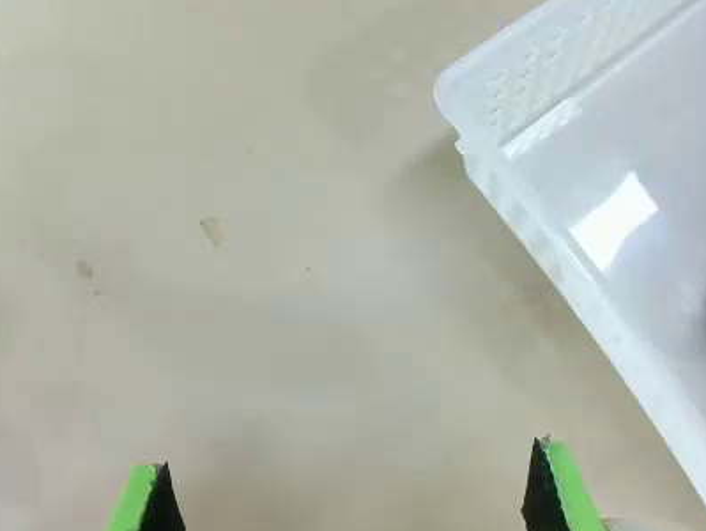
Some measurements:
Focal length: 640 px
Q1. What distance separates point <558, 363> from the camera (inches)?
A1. 9 inches

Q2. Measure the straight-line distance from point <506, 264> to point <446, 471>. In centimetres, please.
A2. 8 centimetres

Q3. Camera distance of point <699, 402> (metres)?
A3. 0.23 metres

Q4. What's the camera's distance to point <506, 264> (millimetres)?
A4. 243 millimetres

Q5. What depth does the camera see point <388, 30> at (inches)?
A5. 10 inches

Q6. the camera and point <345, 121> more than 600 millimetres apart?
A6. no

